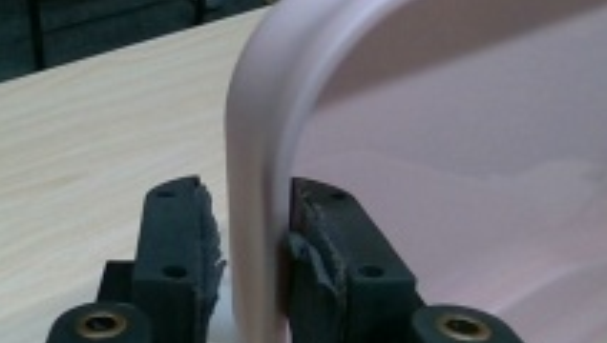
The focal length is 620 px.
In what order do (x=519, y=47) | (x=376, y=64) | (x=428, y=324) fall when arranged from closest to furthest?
(x=428, y=324), (x=376, y=64), (x=519, y=47)

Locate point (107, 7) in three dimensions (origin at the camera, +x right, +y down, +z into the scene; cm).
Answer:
(-51.7, -43.6, 159.5)

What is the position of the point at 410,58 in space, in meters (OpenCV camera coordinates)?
(0.021, -0.022, 0.131)

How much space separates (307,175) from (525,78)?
0.254ft

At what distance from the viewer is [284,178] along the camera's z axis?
9.3cm

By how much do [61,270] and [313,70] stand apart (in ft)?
1.03

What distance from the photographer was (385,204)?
158mm

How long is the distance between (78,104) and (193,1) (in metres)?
1.30

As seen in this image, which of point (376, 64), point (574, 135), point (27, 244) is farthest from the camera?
point (27, 244)

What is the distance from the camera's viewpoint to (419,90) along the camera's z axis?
0.14 metres

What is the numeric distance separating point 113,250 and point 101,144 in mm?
93

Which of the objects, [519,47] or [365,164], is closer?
[365,164]

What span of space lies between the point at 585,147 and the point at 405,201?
0.262ft

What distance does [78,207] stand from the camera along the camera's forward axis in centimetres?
38.9

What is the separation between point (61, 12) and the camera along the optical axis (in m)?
1.54

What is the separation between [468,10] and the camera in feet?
0.44

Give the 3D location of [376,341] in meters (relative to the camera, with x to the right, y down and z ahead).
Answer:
(0.008, 0.021, 0.077)

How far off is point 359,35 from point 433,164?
0.08 m

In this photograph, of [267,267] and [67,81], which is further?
[67,81]

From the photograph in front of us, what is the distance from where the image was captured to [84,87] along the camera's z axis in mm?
467

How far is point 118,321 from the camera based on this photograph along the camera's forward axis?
0.221ft

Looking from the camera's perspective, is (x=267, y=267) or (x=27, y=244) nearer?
(x=267, y=267)

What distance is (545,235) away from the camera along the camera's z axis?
230mm
